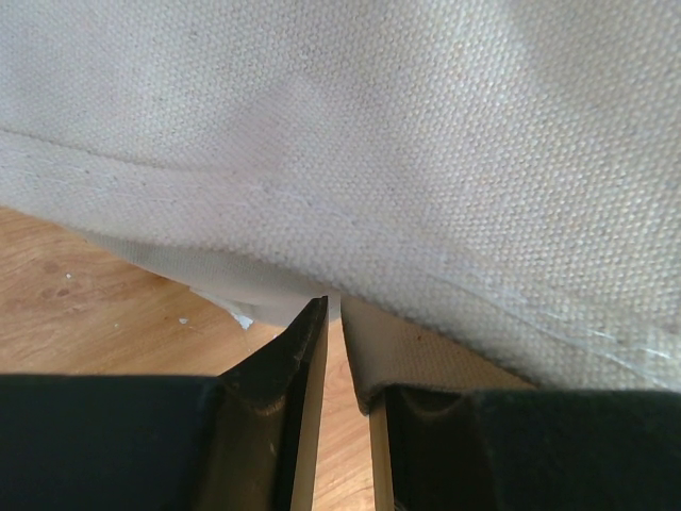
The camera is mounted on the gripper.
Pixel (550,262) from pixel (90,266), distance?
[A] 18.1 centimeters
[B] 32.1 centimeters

A

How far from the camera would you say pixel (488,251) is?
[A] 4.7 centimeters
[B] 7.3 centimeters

B

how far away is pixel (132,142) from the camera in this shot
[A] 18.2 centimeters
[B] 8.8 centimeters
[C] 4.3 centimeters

B

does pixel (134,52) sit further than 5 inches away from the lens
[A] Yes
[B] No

B

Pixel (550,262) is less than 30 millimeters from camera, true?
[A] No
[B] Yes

A

